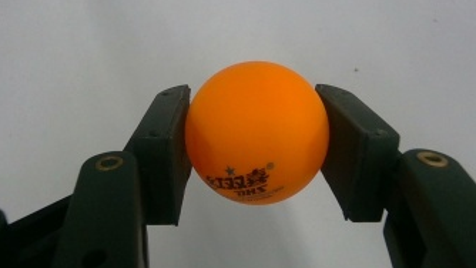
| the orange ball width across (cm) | 4 |
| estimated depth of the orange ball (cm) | 8 |
